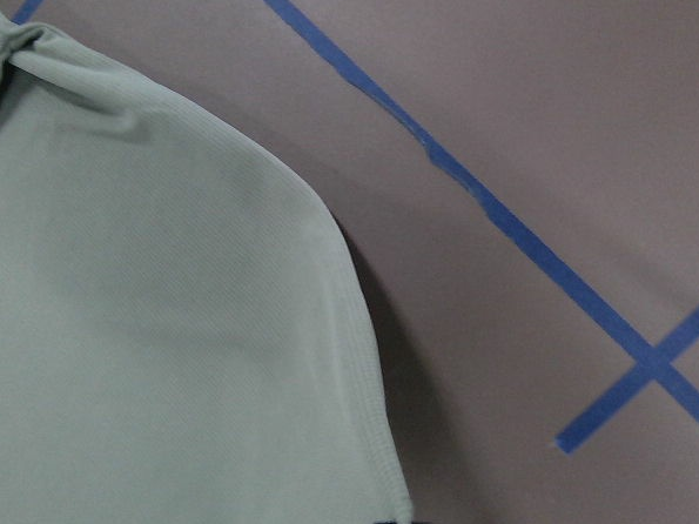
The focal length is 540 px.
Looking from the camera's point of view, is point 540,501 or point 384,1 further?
point 384,1

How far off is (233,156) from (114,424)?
0.555 feet

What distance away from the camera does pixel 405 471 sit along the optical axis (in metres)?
0.276

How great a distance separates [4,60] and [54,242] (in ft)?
0.370

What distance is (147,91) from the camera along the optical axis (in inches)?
11.96

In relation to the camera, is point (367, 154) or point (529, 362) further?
point (367, 154)

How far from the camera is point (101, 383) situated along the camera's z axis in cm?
32.0

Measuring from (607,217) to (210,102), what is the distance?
221 mm

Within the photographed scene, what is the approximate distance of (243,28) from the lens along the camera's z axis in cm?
30.9

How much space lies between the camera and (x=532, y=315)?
0.264m

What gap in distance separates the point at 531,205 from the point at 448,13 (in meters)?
0.109

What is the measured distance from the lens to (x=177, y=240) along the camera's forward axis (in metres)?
0.312

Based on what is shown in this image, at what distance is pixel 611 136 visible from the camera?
0.850 ft

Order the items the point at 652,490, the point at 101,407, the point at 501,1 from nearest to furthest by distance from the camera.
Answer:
the point at 652,490
the point at 501,1
the point at 101,407

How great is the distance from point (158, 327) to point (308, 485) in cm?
12.2

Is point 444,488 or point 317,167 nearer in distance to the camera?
point 444,488

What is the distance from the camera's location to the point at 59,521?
1.051 ft

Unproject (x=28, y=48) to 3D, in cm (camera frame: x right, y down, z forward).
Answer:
(-19.0, -12.7, 32.4)

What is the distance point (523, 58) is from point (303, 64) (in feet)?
0.381

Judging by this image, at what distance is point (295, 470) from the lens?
11.34 inches

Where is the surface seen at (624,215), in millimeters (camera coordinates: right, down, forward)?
(131, -22, 256)

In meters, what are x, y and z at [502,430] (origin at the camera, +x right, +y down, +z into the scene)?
(0.075, 0.083, 0.265)

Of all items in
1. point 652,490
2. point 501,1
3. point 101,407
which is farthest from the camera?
point 101,407
